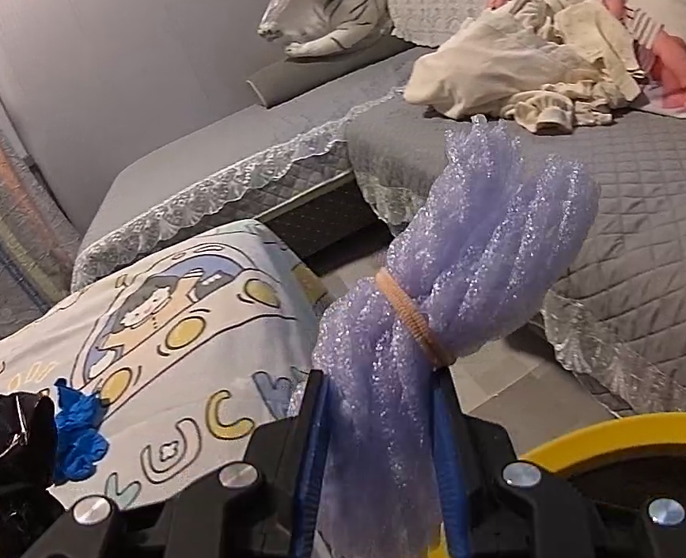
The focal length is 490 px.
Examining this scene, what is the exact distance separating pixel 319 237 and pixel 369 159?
380 mm

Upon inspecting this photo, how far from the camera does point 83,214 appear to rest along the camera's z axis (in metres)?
2.176

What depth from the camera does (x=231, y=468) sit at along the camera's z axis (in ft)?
0.273

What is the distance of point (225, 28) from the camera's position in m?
2.014

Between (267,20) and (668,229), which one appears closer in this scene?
(668,229)

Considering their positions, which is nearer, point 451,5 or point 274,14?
point 451,5

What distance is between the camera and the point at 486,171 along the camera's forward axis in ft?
0.392

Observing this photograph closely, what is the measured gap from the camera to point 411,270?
121 millimetres

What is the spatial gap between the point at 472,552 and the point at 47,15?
2495 millimetres

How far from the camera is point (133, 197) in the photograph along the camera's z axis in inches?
62.35

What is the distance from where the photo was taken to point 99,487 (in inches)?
12.91

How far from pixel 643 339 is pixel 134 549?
56.3 cm

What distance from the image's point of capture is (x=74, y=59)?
184.9 centimetres

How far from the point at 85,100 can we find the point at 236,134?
891mm

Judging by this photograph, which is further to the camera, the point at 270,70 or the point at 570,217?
the point at 270,70

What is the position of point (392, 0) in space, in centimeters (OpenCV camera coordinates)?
(20.6, -125.1, 192.6)

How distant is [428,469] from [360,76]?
1907 mm

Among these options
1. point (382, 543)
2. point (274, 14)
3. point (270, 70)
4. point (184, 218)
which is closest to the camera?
point (382, 543)

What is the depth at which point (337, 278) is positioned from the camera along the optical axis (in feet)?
4.910

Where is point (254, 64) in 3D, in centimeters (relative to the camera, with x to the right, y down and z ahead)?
(-43.6, -101.4, 213.6)

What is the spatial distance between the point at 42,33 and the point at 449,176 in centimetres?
242.4

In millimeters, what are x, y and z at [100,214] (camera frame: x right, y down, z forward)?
(-891, -225, 1617)

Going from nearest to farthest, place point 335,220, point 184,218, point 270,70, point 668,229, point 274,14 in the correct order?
point 668,229, point 184,218, point 335,220, point 274,14, point 270,70
